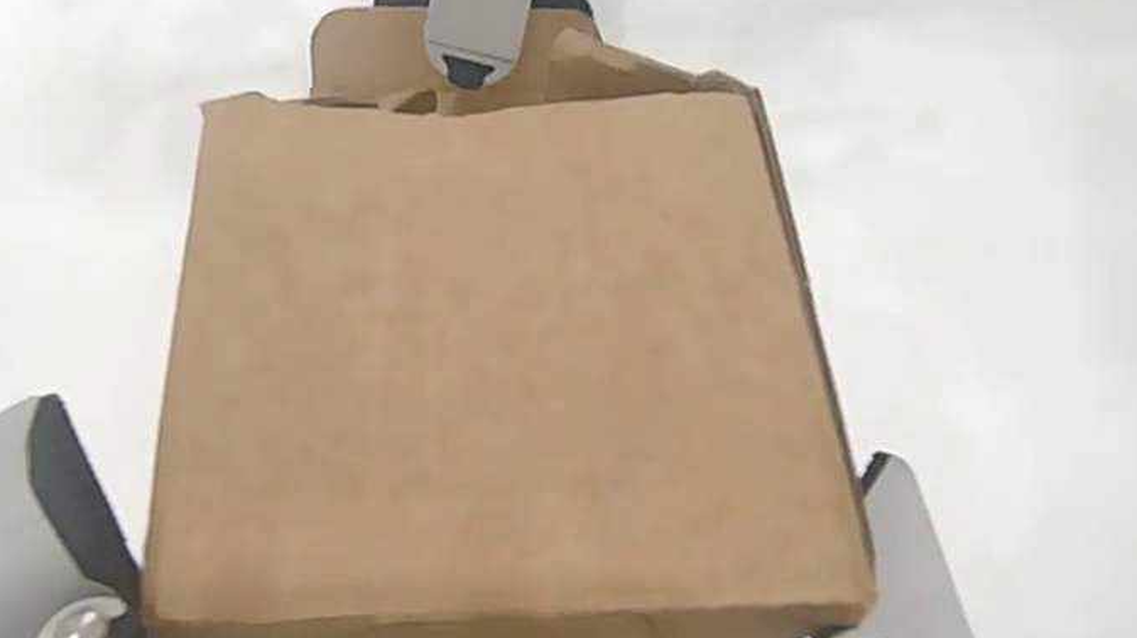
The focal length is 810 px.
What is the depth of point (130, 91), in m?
0.231
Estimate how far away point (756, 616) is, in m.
0.089
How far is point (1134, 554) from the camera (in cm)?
17.3
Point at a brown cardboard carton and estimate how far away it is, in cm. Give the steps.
Position in the image: (504, 434)
Edges: (170, 376), (819, 344)
Apparent size = √((819 − 170)² + (376 − 344)²) = 650 px
Real size ≈ 8.0 cm
Distance from the camera = focal length × real size / apparent size = 810 × 8.0 / 650 = 10.0 cm
